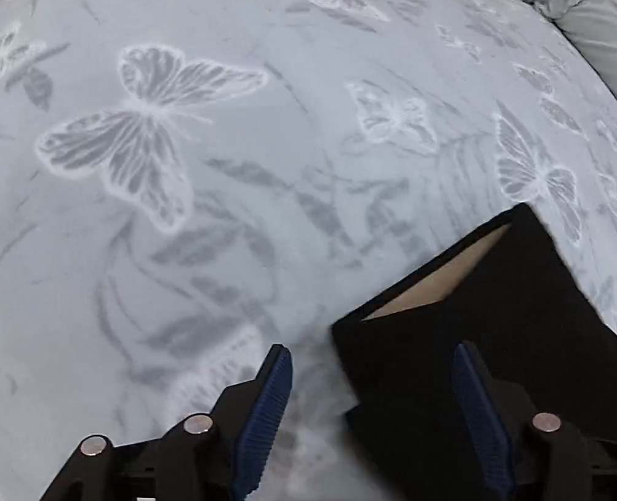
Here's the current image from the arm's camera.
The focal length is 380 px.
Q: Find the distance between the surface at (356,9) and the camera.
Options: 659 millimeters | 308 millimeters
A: 308 millimeters
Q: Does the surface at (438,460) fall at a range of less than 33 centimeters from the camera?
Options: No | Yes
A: Yes
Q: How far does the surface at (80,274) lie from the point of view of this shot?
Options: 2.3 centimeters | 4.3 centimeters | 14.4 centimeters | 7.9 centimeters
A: 14.4 centimeters
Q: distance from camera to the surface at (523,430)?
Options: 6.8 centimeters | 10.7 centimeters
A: 6.8 centimeters
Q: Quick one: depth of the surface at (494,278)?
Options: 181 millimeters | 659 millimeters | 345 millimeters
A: 181 millimeters
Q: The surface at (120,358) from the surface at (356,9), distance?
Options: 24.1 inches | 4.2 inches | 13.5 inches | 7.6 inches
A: 13.5 inches
